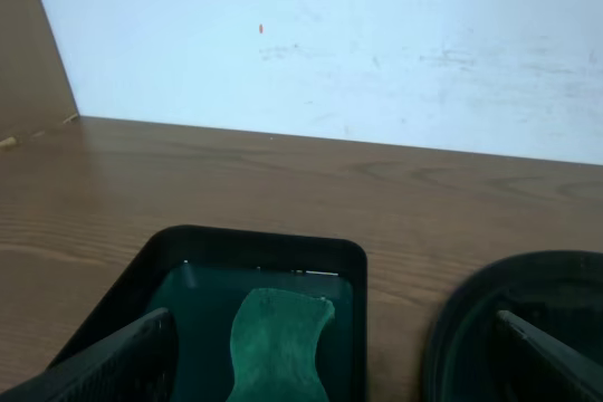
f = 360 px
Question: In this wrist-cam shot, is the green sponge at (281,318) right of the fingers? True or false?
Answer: False

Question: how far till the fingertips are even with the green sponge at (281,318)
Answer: It's 0.123 m.

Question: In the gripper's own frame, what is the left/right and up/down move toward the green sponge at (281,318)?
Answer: Shift 0.036 m to the left and 0.115 m down.

